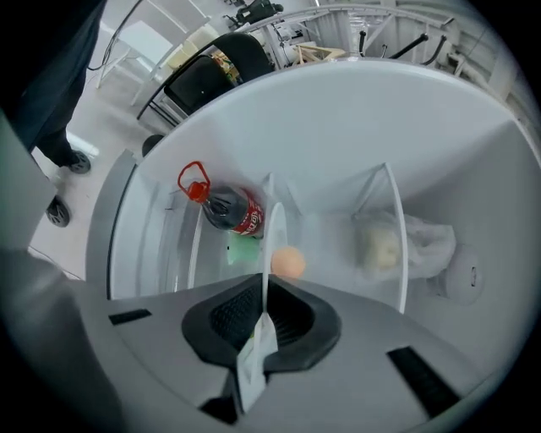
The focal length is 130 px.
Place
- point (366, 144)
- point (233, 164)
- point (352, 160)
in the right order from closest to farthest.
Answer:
1. point (366, 144)
2. point (352, 160)
3. point (233, 164)

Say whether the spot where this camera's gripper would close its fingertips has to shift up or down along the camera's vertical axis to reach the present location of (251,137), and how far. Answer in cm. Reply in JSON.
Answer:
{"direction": "up", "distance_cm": 15.6}

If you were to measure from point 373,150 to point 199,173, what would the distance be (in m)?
0.31

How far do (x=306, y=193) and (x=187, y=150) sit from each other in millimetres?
268

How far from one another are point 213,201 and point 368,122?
0.27 meters

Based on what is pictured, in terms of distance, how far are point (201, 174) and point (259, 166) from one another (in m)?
0.12

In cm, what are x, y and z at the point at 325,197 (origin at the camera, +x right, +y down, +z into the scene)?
(14.5, -4.2, 31.8)

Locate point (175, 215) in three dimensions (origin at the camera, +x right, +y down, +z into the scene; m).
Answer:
(-0.247, 0.004, 0.287)

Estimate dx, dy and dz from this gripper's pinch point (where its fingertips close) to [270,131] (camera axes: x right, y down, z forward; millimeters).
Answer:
(6, -157, 40)

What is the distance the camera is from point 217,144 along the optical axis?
170 millimetres

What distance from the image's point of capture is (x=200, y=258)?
0.892ft

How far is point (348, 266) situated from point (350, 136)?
1.312 feet

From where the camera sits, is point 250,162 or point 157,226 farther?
point 157,226

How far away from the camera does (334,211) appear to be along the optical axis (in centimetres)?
41.5

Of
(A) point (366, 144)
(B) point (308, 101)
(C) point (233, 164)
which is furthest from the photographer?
(C) point (233, 164)

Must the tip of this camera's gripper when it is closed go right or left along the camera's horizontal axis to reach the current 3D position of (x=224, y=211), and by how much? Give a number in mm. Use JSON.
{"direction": "left", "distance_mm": 83}

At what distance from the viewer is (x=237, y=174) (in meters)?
0.24

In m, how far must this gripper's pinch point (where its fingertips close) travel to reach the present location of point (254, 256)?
0.24

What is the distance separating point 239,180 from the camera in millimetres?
262

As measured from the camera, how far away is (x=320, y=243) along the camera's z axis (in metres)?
0.43

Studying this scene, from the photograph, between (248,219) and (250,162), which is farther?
(248,219)

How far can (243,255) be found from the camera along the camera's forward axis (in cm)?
33.2

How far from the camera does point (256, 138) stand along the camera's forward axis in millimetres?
158

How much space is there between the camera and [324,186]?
0.876ft

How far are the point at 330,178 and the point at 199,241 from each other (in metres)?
0.31

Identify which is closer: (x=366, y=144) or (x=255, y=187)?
(x=366, y=144)

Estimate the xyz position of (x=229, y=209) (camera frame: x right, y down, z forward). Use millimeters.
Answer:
(-81, -8, 246)
